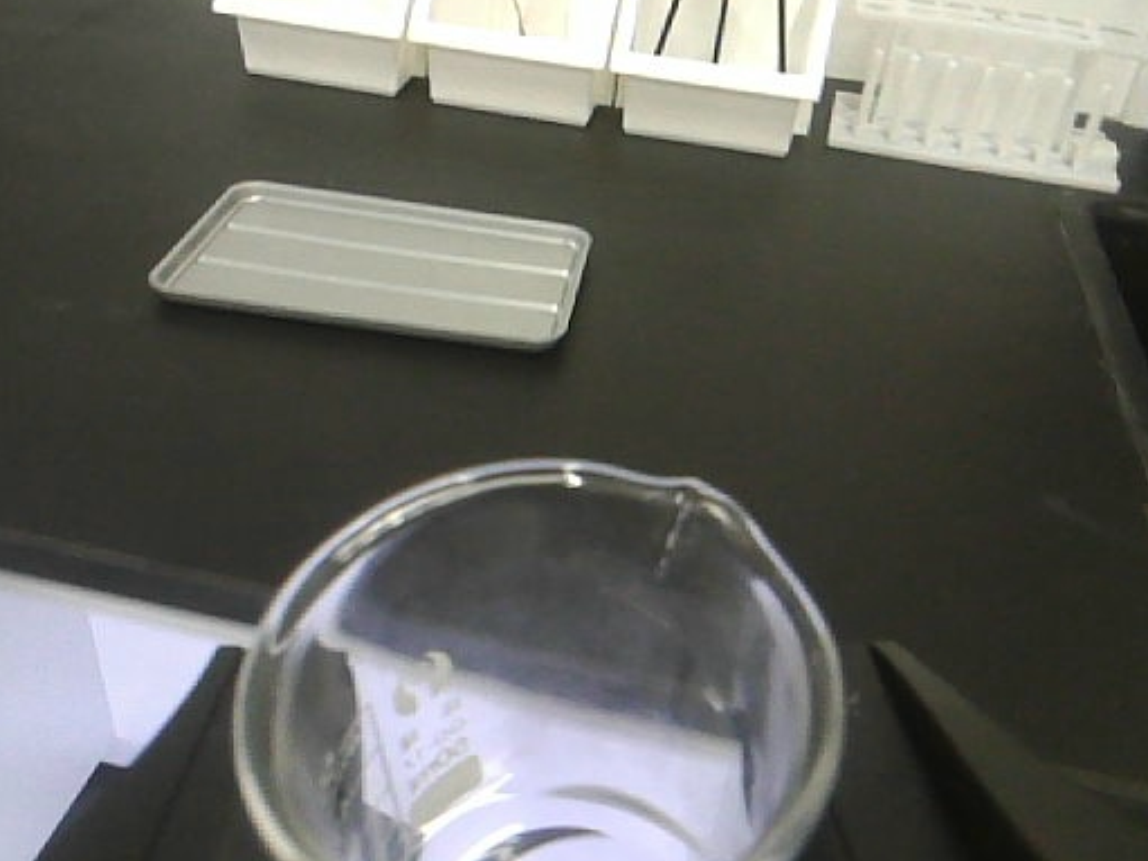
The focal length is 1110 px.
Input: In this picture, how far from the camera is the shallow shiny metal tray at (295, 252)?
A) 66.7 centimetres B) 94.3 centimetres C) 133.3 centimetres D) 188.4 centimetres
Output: A
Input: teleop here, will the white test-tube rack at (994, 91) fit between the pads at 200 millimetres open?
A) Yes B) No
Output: A
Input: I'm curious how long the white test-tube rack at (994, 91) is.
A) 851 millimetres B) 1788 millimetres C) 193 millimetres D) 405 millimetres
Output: C
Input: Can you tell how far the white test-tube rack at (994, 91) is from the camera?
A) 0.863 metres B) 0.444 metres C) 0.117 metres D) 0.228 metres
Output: A
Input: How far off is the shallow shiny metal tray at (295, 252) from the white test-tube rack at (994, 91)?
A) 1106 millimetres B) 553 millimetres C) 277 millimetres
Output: B
